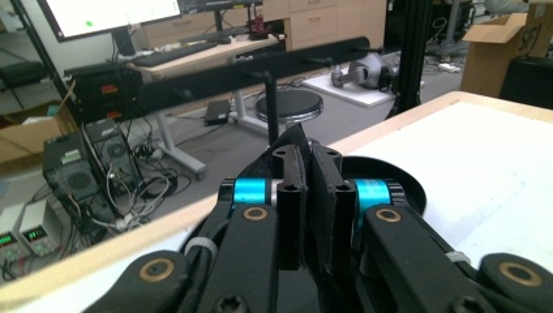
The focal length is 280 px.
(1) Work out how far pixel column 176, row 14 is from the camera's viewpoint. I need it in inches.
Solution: That's 60.1 inches.
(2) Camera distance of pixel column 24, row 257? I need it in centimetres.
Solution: I'd say 121.6 centimetres.
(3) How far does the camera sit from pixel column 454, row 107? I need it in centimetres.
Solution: Pixel column 454, row 107 sits about 57.4 centimetres away.
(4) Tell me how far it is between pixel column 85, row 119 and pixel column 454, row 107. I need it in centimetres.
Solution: About 263.2 centimetres apart.
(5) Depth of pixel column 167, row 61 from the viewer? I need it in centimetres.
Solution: About 130.2 centimetres from the camera.
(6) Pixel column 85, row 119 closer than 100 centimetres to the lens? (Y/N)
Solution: N
